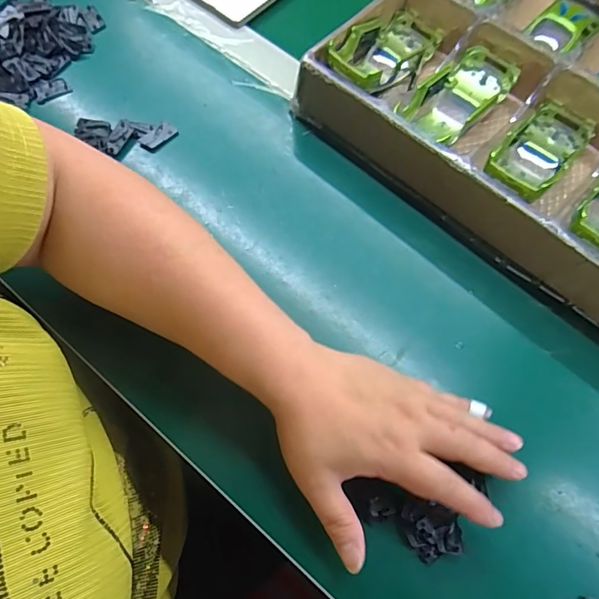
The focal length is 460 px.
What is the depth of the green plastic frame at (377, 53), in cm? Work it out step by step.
Edge pixels: (348, 27), (417, 75)
Physical size ~ 7.7 cm
Apparent size = sqrt((417 - 348)**2 + (75 - 27)**2) = 84 px
Distance from the camera = focal length * physical size / apparent size = 460 * 7.7 / 84 = 42.2 cm
